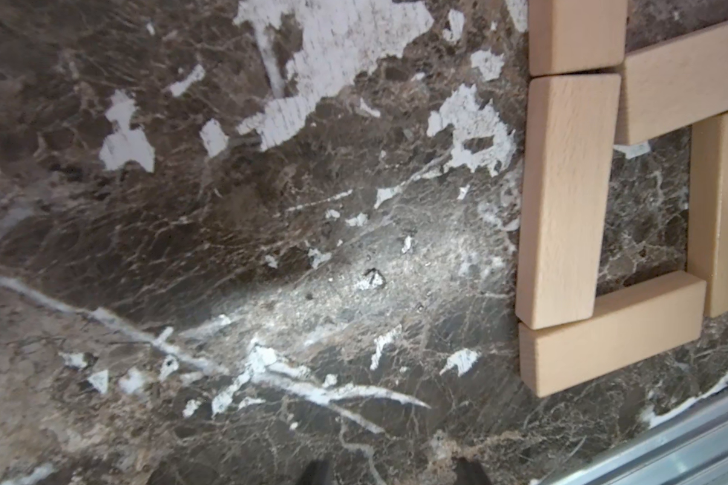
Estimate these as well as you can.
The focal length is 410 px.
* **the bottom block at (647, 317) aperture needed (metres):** 0.033
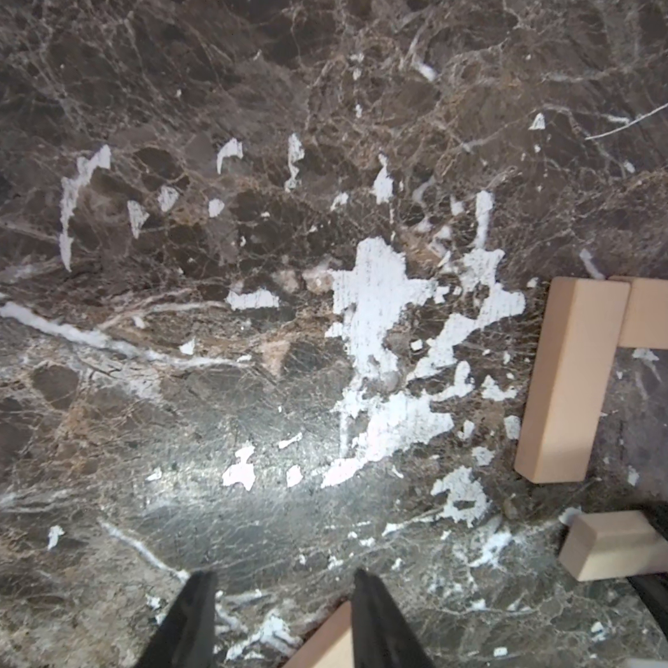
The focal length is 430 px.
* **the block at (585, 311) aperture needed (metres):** 0.033
